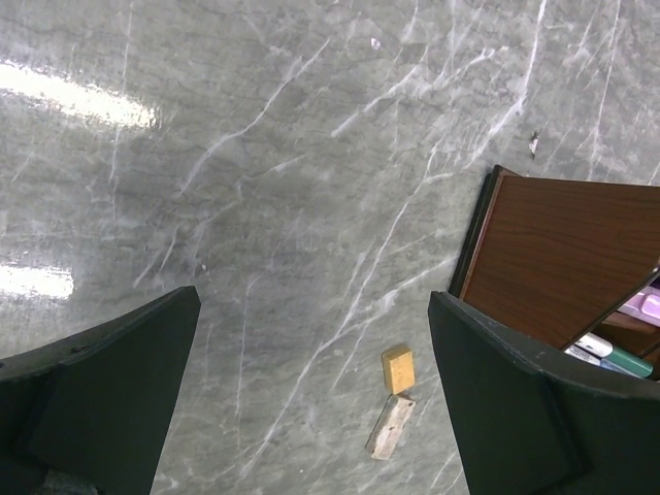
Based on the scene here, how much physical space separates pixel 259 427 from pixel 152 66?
23.8 centimetres

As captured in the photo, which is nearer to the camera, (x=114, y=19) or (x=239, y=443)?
(x=114, y=19)

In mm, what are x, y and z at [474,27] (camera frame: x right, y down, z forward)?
(108, -164, 294)

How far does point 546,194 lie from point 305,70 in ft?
0.60

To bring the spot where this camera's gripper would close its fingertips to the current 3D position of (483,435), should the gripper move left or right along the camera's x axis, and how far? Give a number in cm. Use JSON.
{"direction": "right", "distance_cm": 4.4}

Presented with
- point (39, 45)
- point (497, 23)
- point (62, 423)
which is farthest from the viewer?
point (497, 23)

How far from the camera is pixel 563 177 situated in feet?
1.24

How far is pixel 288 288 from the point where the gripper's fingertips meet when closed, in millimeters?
124

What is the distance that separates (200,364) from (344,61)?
0.21m

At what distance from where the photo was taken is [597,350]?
0.974 ft

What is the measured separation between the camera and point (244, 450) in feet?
0.93

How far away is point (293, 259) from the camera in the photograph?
26.8 cm

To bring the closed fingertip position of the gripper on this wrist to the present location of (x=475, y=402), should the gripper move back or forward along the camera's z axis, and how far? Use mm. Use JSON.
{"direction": "back", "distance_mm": 46}

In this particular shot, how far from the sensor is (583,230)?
252 mm

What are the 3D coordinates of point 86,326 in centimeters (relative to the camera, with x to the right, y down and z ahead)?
(-13.3, 4.2, 22.0)

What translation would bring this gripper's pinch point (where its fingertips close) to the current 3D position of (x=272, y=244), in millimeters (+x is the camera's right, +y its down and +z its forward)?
(-30, -21, 110)

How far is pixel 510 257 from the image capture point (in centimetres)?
29.4

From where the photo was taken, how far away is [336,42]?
0.818 ft

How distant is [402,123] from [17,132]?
0.734 ft

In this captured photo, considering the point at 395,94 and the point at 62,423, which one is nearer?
the point at 62,423

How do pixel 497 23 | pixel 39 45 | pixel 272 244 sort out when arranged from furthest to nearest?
pixel 497 23, pixel 272 244, pixel 39 45

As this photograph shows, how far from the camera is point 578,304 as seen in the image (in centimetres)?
24.5

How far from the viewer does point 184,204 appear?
0.23 metres

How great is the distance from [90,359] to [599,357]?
33.6 cm

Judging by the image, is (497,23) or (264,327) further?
(497,23)

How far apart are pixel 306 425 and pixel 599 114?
1.270ft

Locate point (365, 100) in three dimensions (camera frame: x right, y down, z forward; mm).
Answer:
(24, -99, 267)
